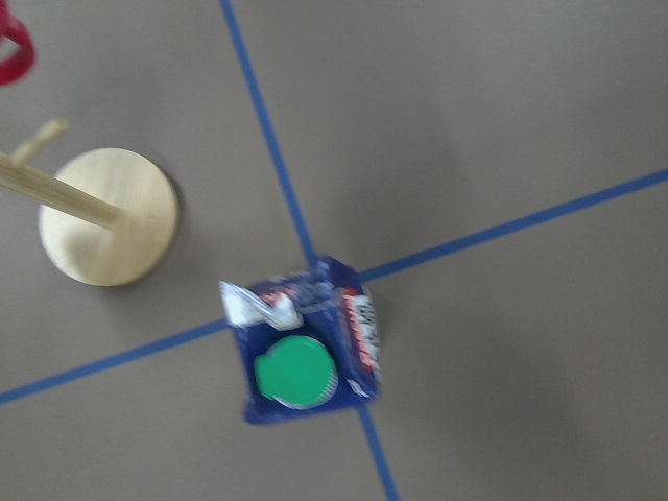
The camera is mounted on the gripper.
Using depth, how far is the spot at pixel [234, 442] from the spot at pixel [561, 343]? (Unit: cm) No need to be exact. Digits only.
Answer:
29
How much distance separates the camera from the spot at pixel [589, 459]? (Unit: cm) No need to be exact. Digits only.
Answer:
39
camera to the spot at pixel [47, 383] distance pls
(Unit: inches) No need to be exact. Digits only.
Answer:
17
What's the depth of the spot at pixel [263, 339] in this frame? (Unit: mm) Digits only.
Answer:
236
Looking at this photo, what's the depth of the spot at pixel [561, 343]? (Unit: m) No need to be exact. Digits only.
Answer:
0.41
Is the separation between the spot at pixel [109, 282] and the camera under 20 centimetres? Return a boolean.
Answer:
False
